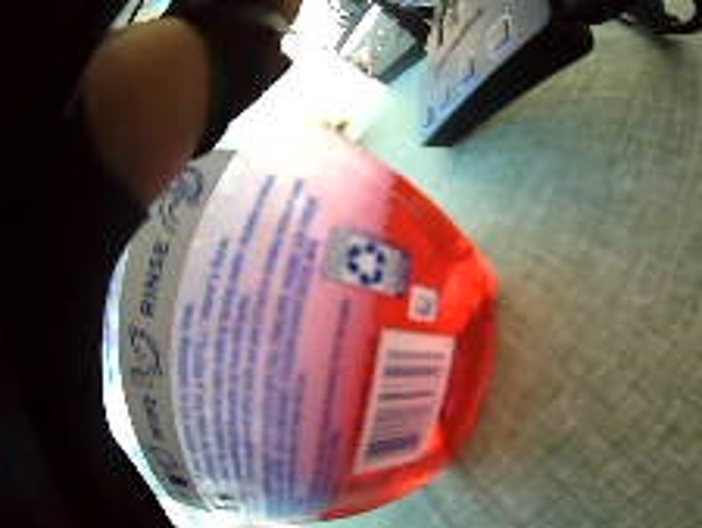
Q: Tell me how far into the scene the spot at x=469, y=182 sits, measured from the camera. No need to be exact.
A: Close to 10 cm.
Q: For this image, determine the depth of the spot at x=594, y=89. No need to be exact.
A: About 4 cm from the camera.
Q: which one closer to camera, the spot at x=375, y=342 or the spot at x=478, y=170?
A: Closer: the spot at x=375, y=342
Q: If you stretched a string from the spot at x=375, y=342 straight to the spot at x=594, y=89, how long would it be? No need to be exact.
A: Somewhere around 10 cm.
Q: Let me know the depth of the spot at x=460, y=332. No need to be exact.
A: Roughly 6 cm from the viewpoint.
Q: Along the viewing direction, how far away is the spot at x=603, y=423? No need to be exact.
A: Roughly 3 cm from the viewpoint.
